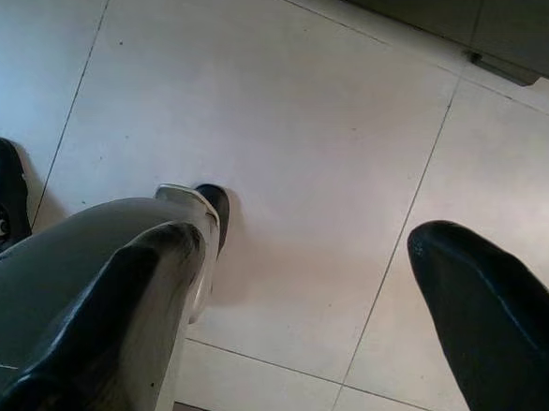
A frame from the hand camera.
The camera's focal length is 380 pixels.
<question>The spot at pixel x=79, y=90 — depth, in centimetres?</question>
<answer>56.5</answer>
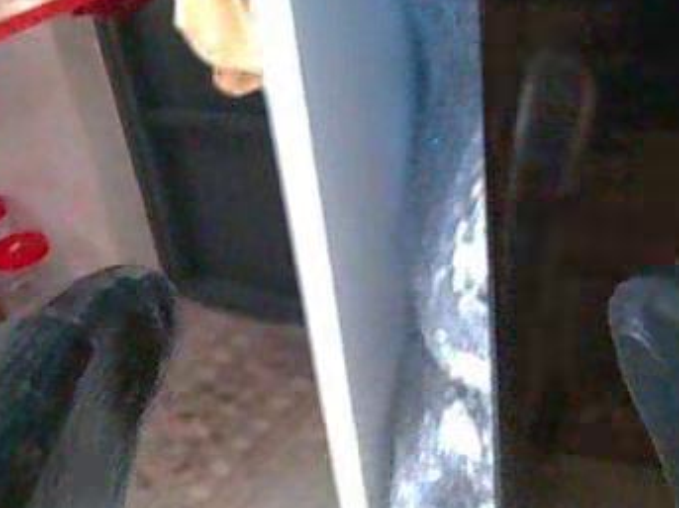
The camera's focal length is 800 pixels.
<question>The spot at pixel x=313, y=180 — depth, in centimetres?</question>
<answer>34.6</answer>
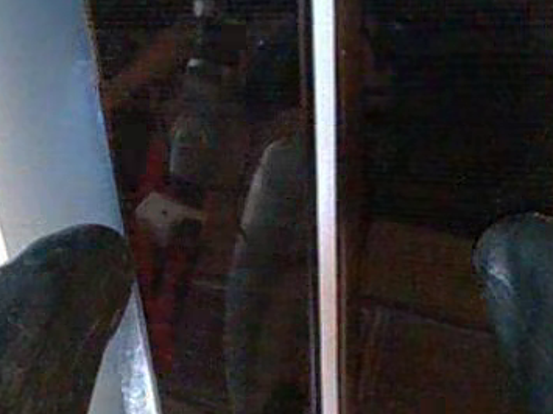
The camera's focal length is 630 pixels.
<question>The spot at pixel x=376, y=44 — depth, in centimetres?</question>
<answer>9.6</answer>
